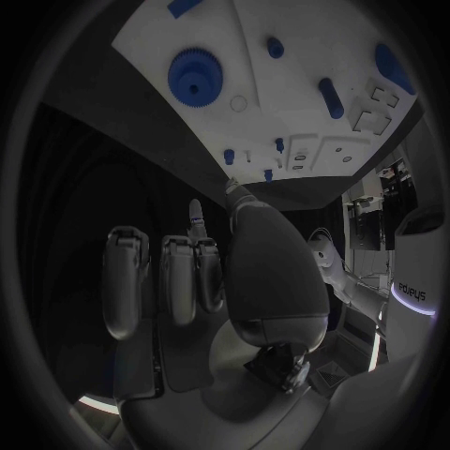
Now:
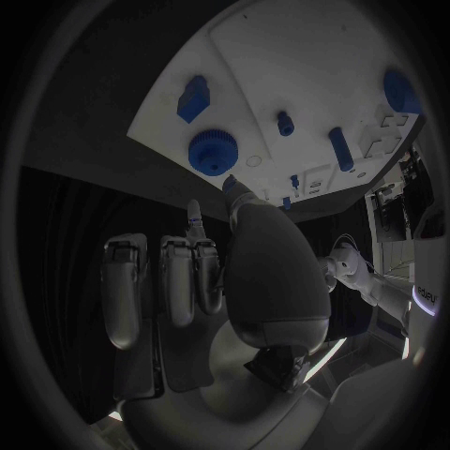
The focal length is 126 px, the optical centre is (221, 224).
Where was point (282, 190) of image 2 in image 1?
[265, 158]
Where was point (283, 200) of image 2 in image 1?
[265, 172]
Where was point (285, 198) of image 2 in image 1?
[267, 170]
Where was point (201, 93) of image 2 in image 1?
out of view
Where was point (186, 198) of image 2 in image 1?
[160, 147]
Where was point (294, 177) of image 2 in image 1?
[279, 141]
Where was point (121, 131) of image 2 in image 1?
[106, 42]
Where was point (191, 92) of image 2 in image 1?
out of view
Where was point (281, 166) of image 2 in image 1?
[267, 119]
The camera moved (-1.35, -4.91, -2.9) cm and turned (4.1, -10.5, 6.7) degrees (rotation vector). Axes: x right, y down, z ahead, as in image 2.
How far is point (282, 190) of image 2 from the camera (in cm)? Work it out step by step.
In image 1: (265, 158)
Lens distortion: too large to triangulate
Depth by eye ≈ 26.7 cm
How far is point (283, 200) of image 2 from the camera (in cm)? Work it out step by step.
In image 1: (265, 172)
Lens distortion: too large to triangulate
Depth by eye ≈ 31.0 cm
